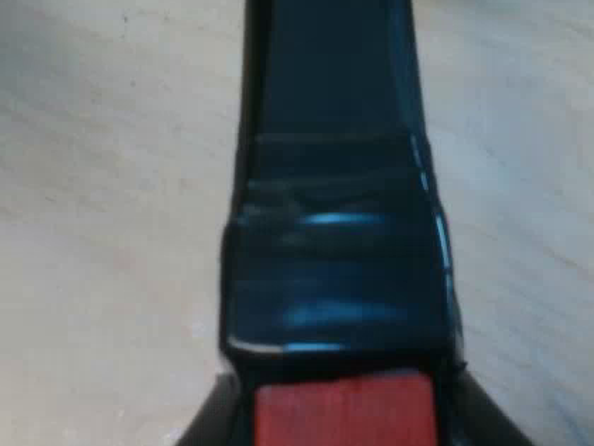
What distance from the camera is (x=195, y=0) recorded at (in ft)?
0.774

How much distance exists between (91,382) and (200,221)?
0.045 metres

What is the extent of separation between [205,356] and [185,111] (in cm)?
6.5

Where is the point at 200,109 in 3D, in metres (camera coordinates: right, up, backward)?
(-0.025, 0.029, -0.224)

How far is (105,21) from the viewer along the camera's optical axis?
0.234 meters

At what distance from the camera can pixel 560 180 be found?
21.2 cm

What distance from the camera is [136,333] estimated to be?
0.202 m

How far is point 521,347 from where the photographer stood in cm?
19.7

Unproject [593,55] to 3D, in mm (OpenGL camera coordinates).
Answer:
(78, 44, -225)

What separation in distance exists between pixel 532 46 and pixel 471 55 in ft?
0.054

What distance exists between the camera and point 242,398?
0.093 meters

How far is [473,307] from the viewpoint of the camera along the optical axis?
0.659ft

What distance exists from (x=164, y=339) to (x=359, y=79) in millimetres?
113

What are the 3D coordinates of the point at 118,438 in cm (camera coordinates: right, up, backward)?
(-4.0, -4.8, -19.4)

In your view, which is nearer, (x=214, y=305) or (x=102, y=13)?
(x=214, y=305)

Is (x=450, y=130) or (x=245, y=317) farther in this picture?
(x=450, y=130)

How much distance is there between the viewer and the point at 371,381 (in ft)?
0.302

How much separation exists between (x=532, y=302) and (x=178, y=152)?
0.309ft

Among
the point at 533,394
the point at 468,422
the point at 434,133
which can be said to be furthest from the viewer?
the point at 434,133

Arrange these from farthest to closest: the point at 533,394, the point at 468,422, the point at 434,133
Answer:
the point at 434,133 → the point at 533,394 → the point at 468,422

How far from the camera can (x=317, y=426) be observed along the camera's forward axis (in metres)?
0.090

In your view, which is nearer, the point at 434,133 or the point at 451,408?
the point at 451,408
